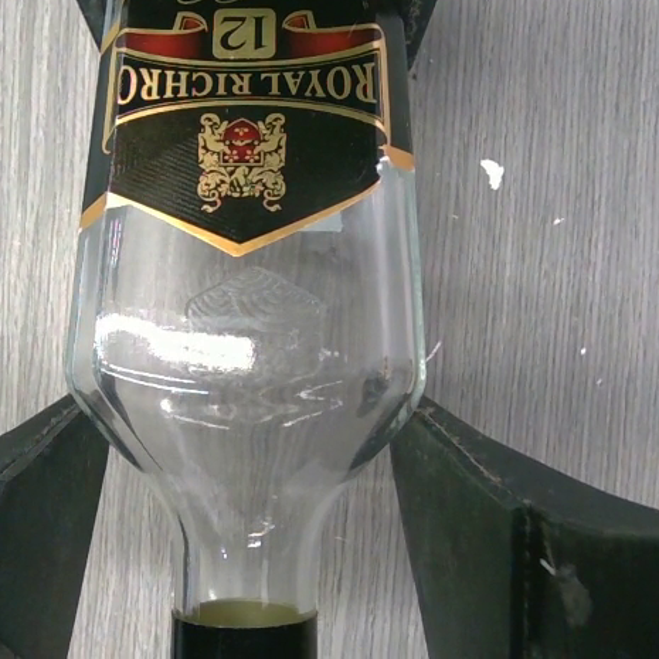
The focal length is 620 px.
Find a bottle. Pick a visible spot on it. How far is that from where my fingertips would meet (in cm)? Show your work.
Where the fingertips would meet: pixel (246, 401), depth: about 14.9 cm
Bottle: pixel (247, 350), depth: about 10.6 cm
Ahead = object depth - fingertip depth = 10.6 - 14.9 = -4.3 cm
Right of the fingertips: about 0.1 cm
Down from the fingertips: about -1.4 cm
Total distance = sqrt(ahead^2 + right^2 + down^2) = sqrt((-4.3)^2 + 0.1^2 + (-1.4)^2) = 4.5 cm
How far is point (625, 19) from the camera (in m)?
0.20
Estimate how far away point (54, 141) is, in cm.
22.0
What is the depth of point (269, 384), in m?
0.11
